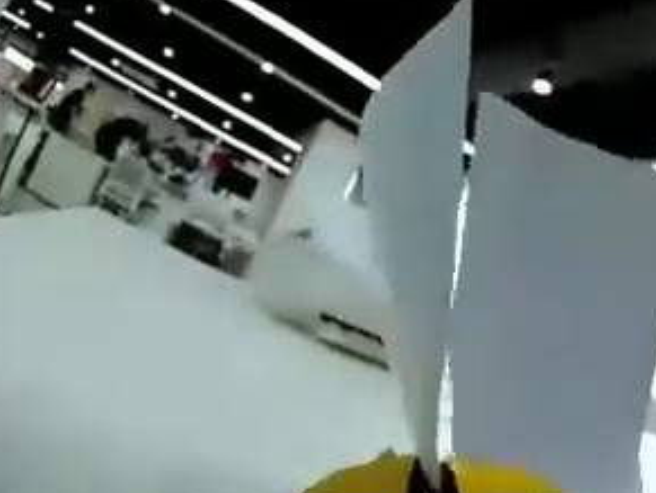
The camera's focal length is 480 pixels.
The white table seen at (91, 374) vs the point at (84, 172): is the first one nearer the camera? Write 1 for yes and 0 for no. It may not be in the frame, in which case answer "absent".

1

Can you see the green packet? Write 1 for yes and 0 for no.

0

Tell me whether the point at (21, 239) is closer to the camera than the point at (181, 131). Write 1 for yes and 0 for no.

1

